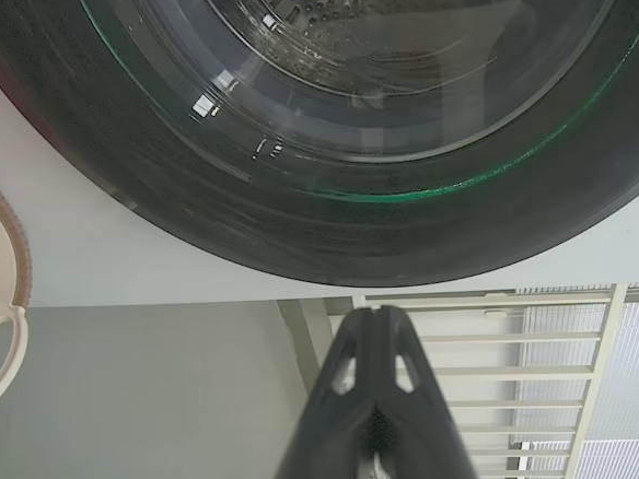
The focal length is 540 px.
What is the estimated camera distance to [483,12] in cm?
34.5

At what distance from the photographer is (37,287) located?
1.586ft

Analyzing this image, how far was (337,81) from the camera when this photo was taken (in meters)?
0.39

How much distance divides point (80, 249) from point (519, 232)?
34.6 centimetres

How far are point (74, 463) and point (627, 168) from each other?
2.541 ft

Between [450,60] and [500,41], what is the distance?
0.115 feet

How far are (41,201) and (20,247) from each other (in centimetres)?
4.9

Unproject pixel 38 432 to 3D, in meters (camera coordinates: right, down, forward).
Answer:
(-0.348, 0.242, 0.684)

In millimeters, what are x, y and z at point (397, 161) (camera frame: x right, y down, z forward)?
(59, -57, 396)

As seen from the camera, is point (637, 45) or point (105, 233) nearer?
point (637, 45)

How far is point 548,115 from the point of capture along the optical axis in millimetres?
339

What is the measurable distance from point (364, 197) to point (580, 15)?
0.606ft

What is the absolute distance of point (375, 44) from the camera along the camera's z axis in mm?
374

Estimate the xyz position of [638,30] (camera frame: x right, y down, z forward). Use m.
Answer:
(0.183, -0.121, 0.294)

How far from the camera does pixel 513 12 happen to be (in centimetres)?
33.5

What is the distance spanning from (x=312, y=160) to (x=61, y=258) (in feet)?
0.75

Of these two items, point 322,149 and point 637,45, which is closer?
point 637,45

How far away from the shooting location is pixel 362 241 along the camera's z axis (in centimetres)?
40.7

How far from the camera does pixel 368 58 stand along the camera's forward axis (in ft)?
1.25

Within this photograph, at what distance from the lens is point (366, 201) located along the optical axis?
15.97 inches
